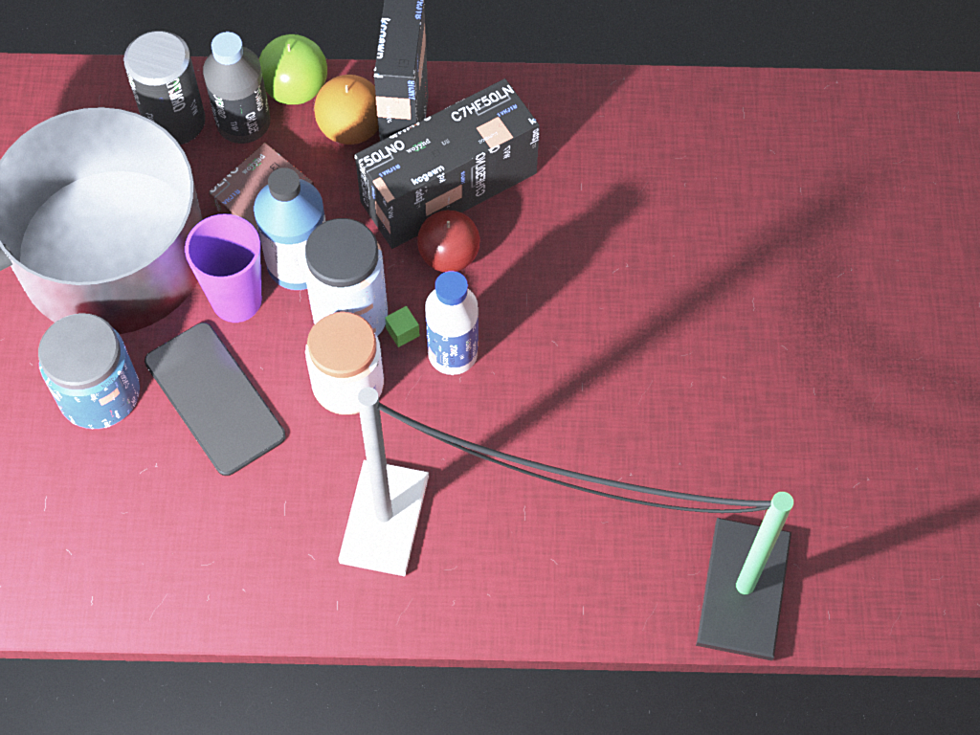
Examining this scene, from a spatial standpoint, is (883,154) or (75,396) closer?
(75,396)

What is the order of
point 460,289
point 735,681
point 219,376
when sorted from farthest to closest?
point 735,681
point 219,376
point 460,289

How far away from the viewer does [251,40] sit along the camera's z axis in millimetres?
2979

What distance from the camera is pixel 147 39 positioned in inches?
69.87

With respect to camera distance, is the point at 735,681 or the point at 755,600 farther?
the point at 735,681

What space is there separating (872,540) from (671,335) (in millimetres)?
285

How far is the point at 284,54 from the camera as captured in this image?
183.4 cm

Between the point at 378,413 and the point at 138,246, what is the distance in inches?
18.91

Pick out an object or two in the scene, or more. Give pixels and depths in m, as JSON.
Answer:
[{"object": "cube", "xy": [402, 326], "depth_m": 1.748}, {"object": "can", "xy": [166, 83], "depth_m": 1.758}]

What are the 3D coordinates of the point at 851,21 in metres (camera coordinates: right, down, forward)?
(0.620, -0.593, 3.005)

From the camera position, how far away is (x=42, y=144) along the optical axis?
176.2cm

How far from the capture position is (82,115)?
1751 millimetres

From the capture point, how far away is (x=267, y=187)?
1700 mm

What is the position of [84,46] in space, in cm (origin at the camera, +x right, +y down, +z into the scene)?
(-68.8, -54.5, 297.2)

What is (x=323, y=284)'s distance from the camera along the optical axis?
65.14 inches

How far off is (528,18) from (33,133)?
4.640 ft

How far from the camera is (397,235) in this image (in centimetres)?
179.5

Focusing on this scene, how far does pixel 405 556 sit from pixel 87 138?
0.544m
